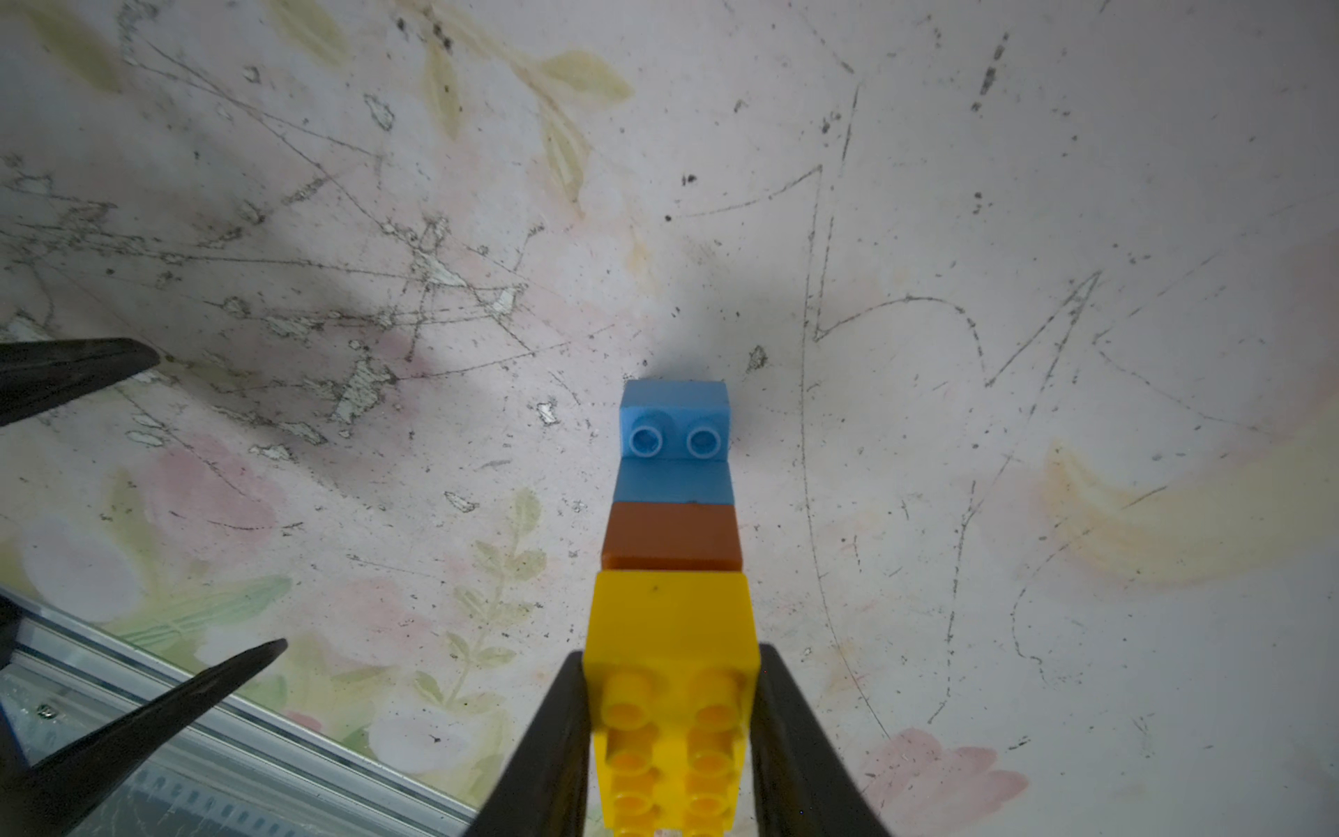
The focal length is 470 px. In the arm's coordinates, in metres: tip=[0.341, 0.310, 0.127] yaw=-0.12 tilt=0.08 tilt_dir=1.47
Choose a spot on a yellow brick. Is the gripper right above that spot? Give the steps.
Yellow brick: pixel (671, 640)
Where the gripper would land: (666, 678)
Gap right in the picture ≈ 0.000 m
Gap up in the picture ≈ 0.013 m
Picture right, in the arm's axes = (cos(yaw), sin(yaw)) = (cos(-0.12), sin(-0.12)) = (0.993, -0.120)
Picture up, in the arm's axes = (-sin(yaw), cos(yaw)) = (0.120, 0.993)
Move = gap right × picture right + gap up × picture up = 0.000 × (0.993, -0.120) + 0.013 × (0.120, 0.993) = (0.002, 0.013) m
Target = tip + move = (0.341, 0.310) + (0.002, 0.013) = (0.343, 0.323) m
Distance to move = √(0.002² + 0.013²) = 0.013 m
Lined up (within 0.02 m)? 0.013 < 0.02, so yes
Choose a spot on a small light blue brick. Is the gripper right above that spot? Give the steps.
Small light blue brick: pixel (671, 413)
Where the gripper would land: (666, 678)
Gap right in the picture ≈ 0.000 m
Gap up in the picture ≈ 0.032 m
Picture right, in the arm's axes = (cos(yaw), sin(yaw)) = (cos(-0.12), sin(-0.12)) = (0.993, -0.120)
Picture up, in the arm's axes = (-sin(yaw), cos(yaw)) = (0.120, 0.993)
Move = gap right × picture right + gap up × picture up = 0.000 × (0.993, -0.120) + 0.032 × (0.120, 0.993) = (0.004, 0.032) m
Target = tip + move = (0.341, 0.310) + (0.004, 0.032) = (0.345, 0.342) m
Distance to move = √(0.004² + 0.032²) = 0.032 m
Lined up (within 0.02 m)? 0.032 ≥ 0.02, so no
